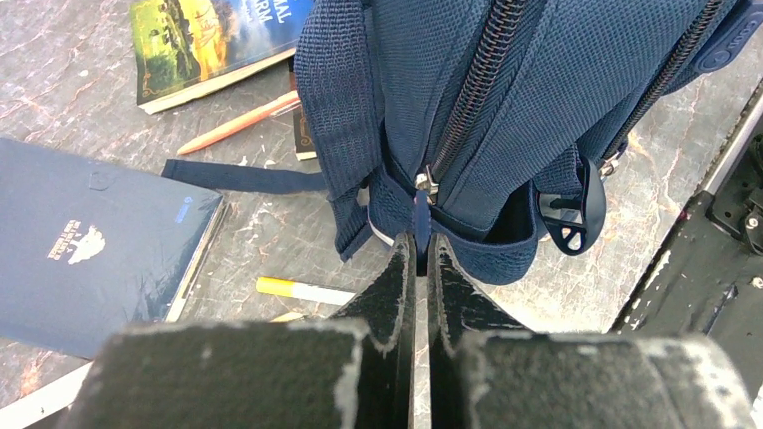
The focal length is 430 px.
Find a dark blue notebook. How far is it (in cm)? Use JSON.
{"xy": [106, 226], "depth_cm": 35.8}
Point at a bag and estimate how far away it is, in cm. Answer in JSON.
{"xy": [489, 59], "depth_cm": 10.7}
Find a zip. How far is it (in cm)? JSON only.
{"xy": [448, 153], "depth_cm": 13.5}
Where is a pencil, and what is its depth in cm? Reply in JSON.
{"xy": [283, 104], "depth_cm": 42.0}
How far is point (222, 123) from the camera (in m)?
0.42
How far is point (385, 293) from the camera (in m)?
0.09
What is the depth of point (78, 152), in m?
0.41
